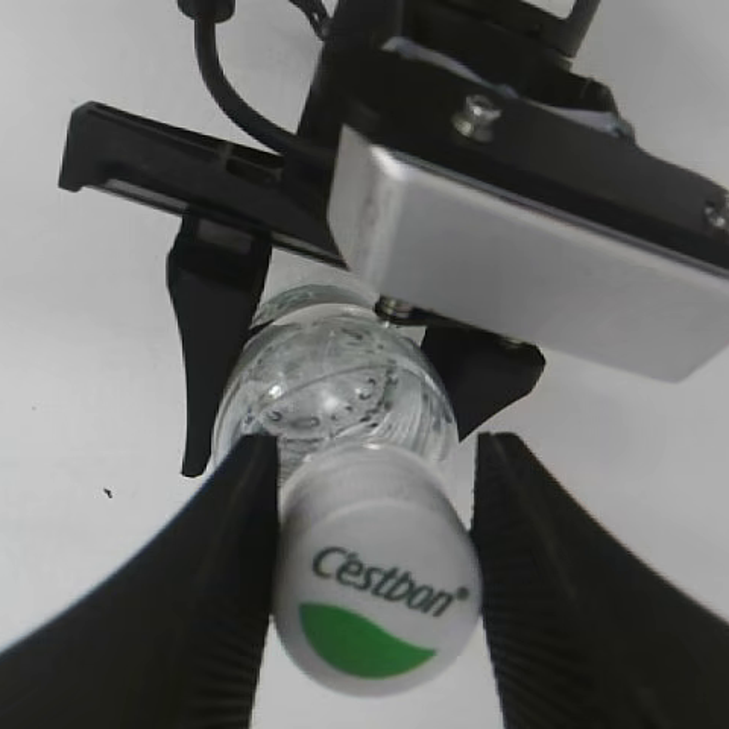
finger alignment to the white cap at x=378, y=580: 0.1 cm to the left, 0.2 cm down
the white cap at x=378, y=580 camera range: 10.6 cm
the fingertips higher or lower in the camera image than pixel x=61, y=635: higher
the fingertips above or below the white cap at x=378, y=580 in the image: above
